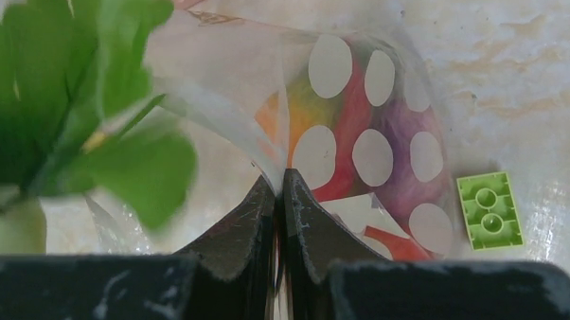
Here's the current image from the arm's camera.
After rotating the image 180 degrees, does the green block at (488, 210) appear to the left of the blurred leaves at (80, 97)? yes
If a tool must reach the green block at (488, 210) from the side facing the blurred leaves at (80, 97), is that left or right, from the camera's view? left
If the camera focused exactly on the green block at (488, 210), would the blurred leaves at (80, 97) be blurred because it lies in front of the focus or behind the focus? in front of the focus
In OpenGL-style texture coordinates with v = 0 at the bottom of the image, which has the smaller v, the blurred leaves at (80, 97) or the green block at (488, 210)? the green block
